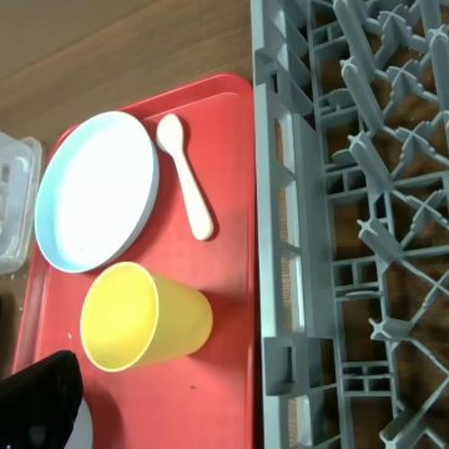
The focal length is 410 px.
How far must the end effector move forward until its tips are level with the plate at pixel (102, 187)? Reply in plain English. Approx. 35.8cm.
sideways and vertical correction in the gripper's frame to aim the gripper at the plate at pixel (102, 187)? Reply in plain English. Shift 19.5cm left and 8.1cm down.
